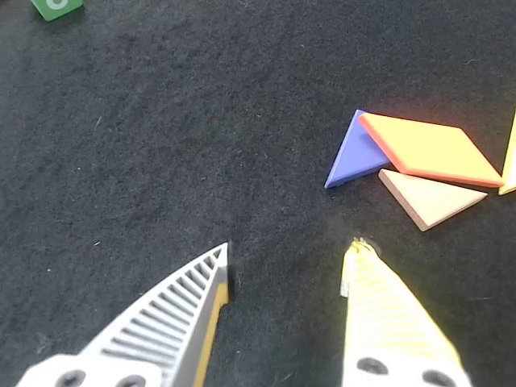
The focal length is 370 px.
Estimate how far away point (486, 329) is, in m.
0.154
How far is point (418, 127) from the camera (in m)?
0.178
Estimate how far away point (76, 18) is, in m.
0.250
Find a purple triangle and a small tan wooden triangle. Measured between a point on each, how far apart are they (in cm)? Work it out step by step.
Purple triangle: pixel (360, 157), depth ~ 18.1 cm
Small tan wooden triangle: pixel (430, 201), depth ~ 17.1 cm
Difference across the image ~ 3.6 cm
Depth difference = 18.1 - 17.1 = 1.0 cm
Distance = sqrt(difference across the image**2 + depth difference**2) = sqrt(3.6**2 + 1.0**2) = 3.7 cm
